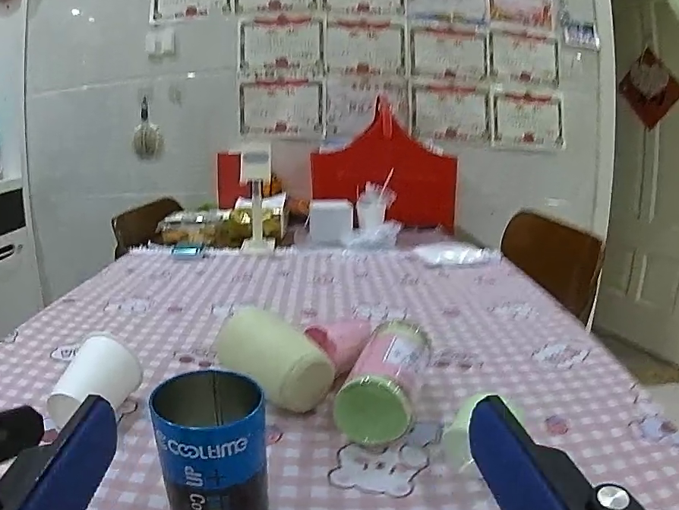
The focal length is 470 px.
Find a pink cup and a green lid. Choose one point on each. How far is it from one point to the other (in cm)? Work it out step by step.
Pink cup: at (341, 340), depth ≈ 46.4 cm
Green lid: at (371, 406), depth ≈ 36.4 cm
Gap across the image ≈ 4.2 cm
Depth gap = 46.4 - 36.4 = 10.0 cm
Straight-line distance = sqrt(gap across the image^2 + depth gap^2) = sqrt(4.2^2 + 10.0^2) = 10.8 cm
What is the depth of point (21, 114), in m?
1.451
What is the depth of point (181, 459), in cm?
23.1
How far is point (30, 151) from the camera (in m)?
1.509
